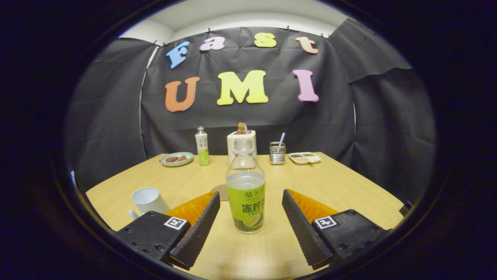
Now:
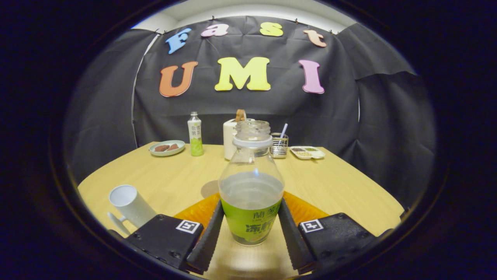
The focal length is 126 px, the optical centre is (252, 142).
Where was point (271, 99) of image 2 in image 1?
[270, 110]
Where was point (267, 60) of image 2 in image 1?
[263, 73]
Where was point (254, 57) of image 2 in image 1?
[251, 71]
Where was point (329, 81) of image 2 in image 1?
[323, 87]
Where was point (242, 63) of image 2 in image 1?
[240, 78]
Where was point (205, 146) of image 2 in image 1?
[212, 156]
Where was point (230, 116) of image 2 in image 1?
[232, 129]
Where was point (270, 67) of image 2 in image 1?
[266, 80]
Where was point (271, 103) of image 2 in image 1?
[269, 114]
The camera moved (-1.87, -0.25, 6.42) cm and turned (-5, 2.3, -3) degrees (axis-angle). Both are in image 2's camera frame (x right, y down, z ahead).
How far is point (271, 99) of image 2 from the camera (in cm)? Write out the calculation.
Same point in image 1: (270, 110)
Lens distortion: too large to triangulate
Depth ≈ 70.3 cm
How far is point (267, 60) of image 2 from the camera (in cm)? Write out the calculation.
Same point in image 1: (263, 73)
Lens distortion: too large to triangulate
Depth ≈ 65.2 cm
